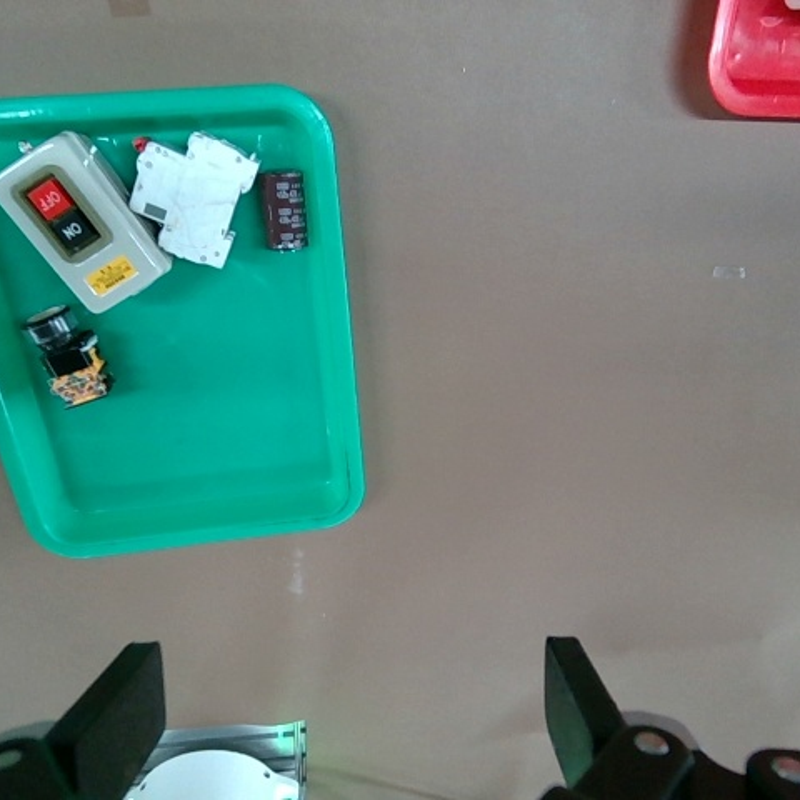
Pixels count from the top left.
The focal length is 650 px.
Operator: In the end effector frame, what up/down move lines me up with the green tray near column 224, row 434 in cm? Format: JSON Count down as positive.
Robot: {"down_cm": -1.0}
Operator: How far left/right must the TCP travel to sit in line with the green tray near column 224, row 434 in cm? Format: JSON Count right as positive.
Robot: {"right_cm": -13.0}
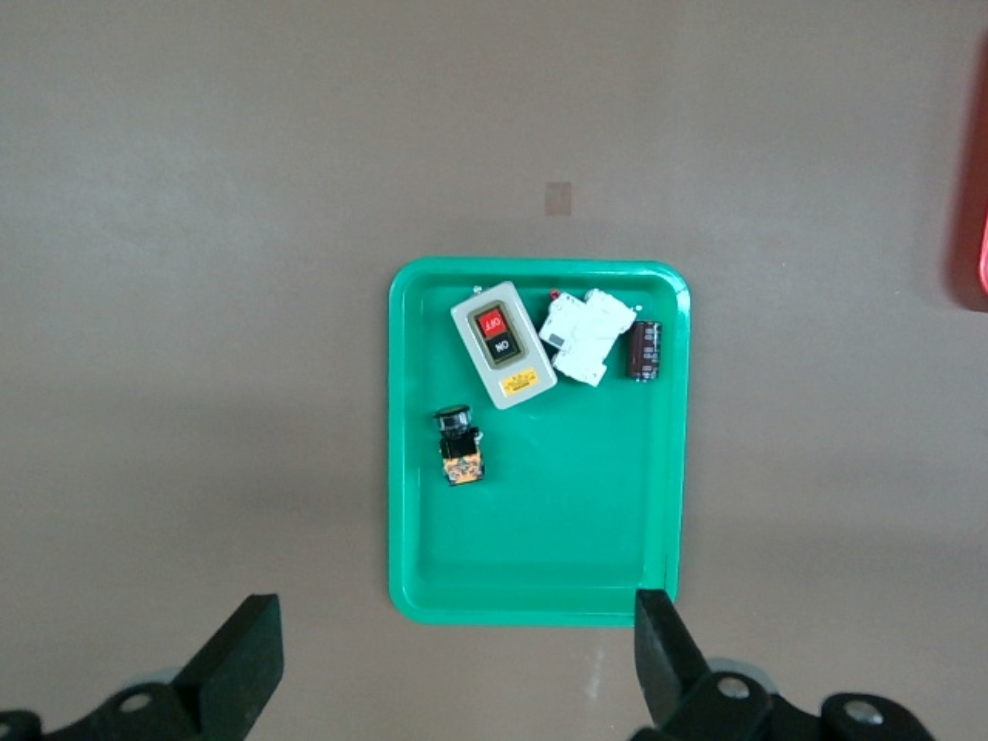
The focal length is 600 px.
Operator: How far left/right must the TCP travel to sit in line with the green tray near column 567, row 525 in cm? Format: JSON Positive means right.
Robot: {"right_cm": 7.4}
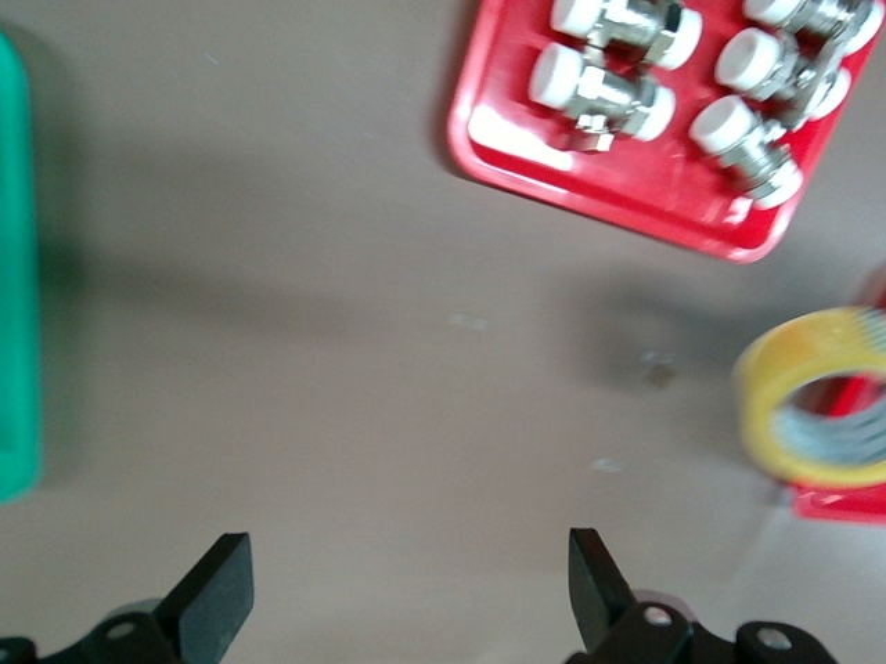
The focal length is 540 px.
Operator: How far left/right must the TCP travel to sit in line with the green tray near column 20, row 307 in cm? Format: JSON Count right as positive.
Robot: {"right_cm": -27.0}
